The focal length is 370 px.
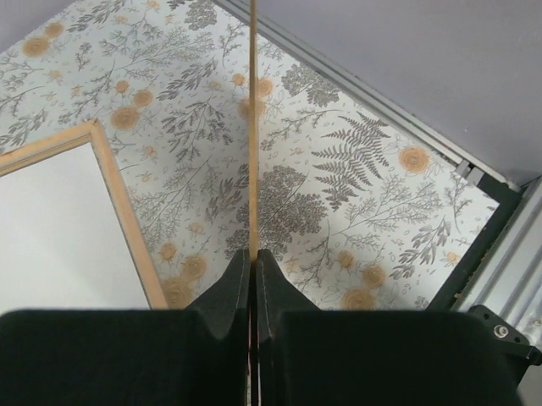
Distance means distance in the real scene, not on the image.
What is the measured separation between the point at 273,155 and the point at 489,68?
28.4 cm

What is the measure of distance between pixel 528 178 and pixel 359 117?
25.9 centimetres

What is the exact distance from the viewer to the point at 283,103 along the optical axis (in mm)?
530

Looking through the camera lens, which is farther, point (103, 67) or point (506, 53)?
point (103, 67)

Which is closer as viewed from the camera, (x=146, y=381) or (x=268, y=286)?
(x=146, y=381)

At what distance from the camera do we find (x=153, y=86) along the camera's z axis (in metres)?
0.534

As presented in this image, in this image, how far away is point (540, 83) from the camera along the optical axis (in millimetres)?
421

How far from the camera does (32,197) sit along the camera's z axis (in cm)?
46.5

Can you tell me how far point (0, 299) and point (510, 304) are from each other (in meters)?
0.613

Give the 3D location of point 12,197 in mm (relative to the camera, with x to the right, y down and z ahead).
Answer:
(-339, -7, 464)

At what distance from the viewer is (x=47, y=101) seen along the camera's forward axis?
0.520 metres

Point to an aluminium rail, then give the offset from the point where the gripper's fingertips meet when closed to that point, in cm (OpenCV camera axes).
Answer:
[526,238], offset (33.4, 2.5, 32.2)

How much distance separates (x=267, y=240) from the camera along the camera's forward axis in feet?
1.506

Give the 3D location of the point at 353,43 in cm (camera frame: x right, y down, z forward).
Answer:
(12.4, -24.1, 55.2)

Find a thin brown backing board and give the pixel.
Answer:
[253, 127]

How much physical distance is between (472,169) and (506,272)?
0.158 meters

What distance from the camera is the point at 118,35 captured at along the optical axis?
1.856ft

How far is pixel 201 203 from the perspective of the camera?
0.473 m

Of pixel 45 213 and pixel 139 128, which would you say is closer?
pixel 45 213
